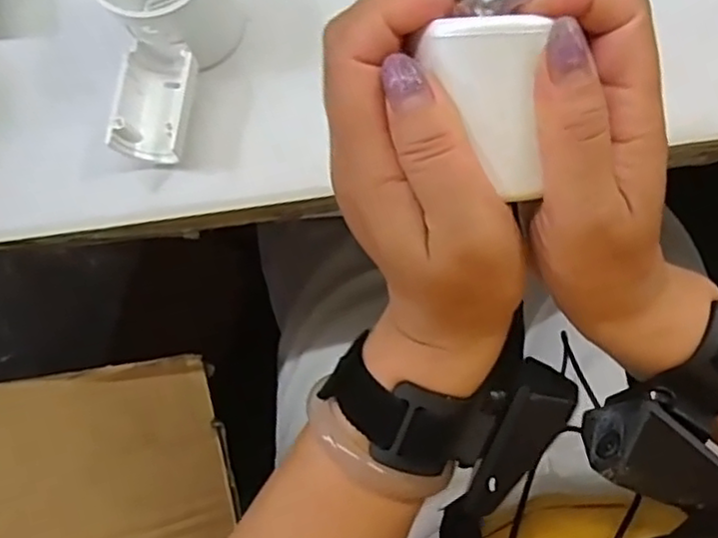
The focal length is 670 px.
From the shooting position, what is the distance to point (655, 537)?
0.332m

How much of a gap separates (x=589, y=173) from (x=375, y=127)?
0.226ft

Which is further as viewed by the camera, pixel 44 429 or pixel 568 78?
pixel 44 429

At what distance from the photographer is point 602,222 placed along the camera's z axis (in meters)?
0.209

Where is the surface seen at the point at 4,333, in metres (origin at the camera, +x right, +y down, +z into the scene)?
(-0.396, 0.078, 0.867)

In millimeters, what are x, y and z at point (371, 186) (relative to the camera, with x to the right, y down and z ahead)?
(6, -26, 220)

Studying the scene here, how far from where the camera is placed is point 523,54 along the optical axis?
20.6 cm

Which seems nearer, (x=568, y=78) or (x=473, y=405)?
(x=568, y=78)

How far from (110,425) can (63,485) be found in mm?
37

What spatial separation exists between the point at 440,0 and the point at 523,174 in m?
0.059

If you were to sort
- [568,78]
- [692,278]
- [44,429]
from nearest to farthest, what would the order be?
[568,78] → [692,278] → [44,429]

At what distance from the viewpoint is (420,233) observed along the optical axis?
21.5 centimetres

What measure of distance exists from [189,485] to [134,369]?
7.4 centimetres

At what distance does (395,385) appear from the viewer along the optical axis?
258 millimetres

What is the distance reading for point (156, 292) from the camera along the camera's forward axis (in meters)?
0.853

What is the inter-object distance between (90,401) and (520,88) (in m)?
0.305

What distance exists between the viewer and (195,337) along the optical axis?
85.4 centimetres

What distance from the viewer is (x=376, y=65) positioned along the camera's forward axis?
21.3cm

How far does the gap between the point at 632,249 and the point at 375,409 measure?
0.115 m

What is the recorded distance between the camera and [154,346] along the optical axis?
0.863 metres

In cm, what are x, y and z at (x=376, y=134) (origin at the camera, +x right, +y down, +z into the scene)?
(0.8, -4.2, 21.6)

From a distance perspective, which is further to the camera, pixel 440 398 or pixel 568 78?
pixel 440 398

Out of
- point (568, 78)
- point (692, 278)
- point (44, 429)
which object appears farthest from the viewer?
point (44, 429)
